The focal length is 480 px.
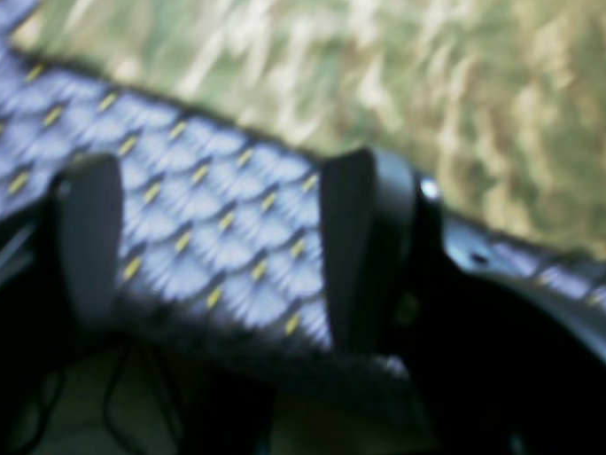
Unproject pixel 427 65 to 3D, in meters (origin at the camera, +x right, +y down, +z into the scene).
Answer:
(0.086, -0.116, 0.357)

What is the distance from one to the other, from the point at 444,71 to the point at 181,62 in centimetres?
19.7

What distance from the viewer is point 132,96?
24.2cm

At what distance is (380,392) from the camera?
0.845 feet

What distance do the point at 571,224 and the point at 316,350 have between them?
211 mm

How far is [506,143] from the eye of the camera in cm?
35.8

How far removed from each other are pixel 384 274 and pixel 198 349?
0.167m

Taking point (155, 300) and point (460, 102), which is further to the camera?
point (460, 102)

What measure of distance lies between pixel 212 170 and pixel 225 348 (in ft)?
0.294

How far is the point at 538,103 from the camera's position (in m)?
0.396

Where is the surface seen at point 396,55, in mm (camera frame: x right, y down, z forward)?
(63, -120, 347)

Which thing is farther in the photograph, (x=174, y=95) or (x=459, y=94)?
(x=459, y=94)

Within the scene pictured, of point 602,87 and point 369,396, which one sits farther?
point 602,87

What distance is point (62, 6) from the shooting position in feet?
0.787

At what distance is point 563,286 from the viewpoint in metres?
0.329

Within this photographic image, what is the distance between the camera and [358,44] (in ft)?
1.093

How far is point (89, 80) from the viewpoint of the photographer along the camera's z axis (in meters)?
0.234

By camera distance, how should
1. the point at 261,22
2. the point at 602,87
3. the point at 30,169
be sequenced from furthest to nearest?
the point at 602,87
the point at 261,22
the point at 30,169

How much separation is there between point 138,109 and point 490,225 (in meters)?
0.223

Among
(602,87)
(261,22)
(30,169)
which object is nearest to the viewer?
(30,169)

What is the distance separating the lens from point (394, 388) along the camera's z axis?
0.256 m

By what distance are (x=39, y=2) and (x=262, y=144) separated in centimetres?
14.3

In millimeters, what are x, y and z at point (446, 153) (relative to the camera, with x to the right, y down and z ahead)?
(90, -48, 328)
